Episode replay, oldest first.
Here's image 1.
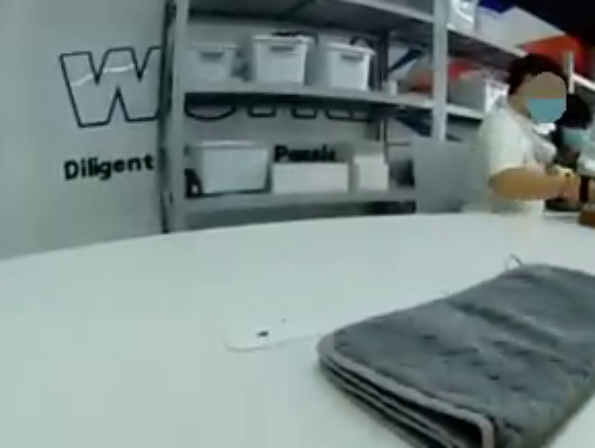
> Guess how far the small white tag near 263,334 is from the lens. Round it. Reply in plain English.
The scene depth at the small white tag near 263,334 is 0.4 metres.
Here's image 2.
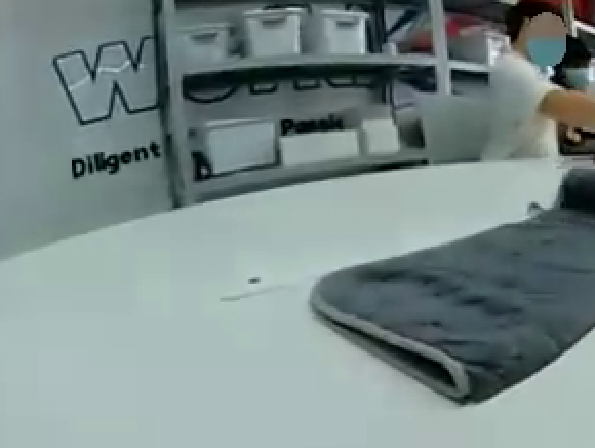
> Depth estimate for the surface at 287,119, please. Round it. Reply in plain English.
The surface at 287,119 is at a depth of 2.7 metres.
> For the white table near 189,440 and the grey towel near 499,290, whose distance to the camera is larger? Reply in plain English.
Of the pair the white table near 189,440 and the grey towel near 499,290, the one farther out is the grey towel.
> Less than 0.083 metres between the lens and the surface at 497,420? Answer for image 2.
no
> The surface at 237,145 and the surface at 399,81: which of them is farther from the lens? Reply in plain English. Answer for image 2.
Depth comparison of the surface at 237,145 and the surface at 399,81: the farther is the surface at 399,81.
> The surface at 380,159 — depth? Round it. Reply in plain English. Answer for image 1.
The z-distance from the camera to the surface at 380,159 is 2.7 metres.
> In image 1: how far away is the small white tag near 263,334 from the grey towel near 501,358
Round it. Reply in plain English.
The segment joining the grey towel near 501,358 and the small white tag near 263,334 has a length of 0.2 metres.
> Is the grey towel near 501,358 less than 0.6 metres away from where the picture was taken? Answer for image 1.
yes
